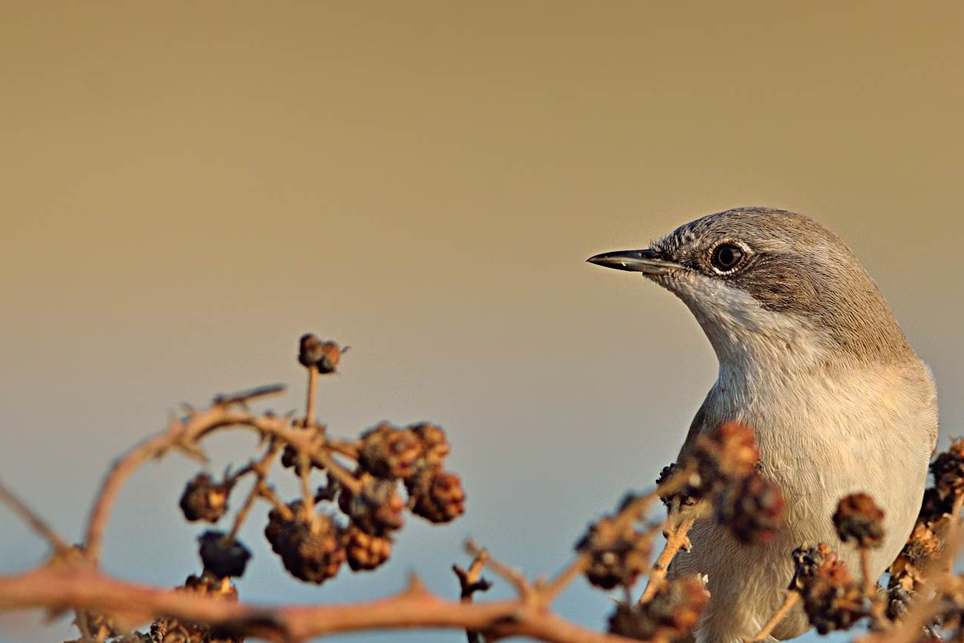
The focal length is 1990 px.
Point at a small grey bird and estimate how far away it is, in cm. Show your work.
Location: (791, 398)
Edges: (770, 208), (805, 627)
Size in the image = √((805 - 770)² + (627 - 208)²) = 420 px
True size ≈ 6.5 cm
Distance = focal length × true size / size in the image = 1990 × 6.5 / 420 = 30.8 cm
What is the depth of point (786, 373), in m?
0.299
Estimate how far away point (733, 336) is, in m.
0.313
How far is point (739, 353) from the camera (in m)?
0.309
